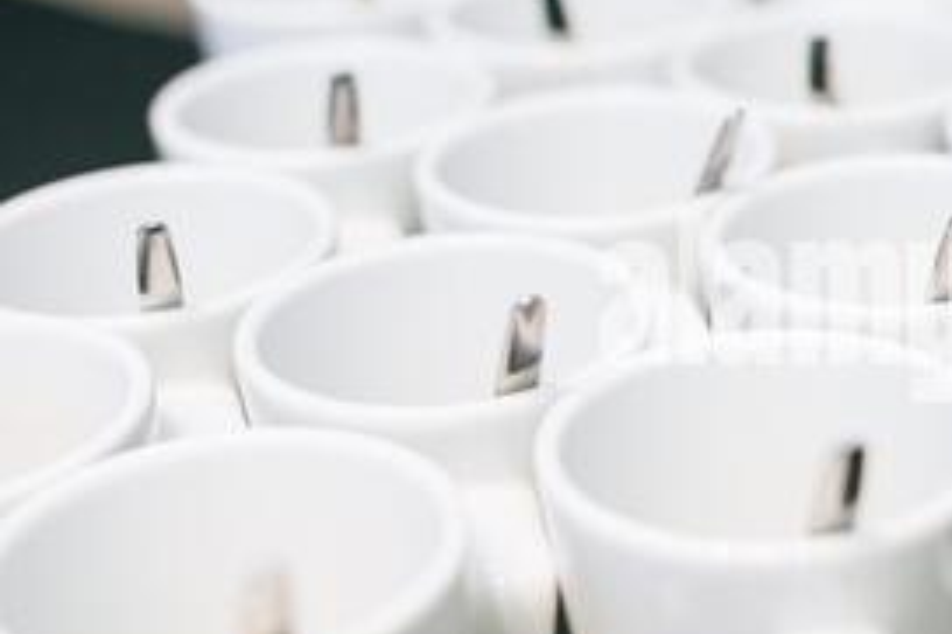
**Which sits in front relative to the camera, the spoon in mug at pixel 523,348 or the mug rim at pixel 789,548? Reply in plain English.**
The mug rim is nearer.

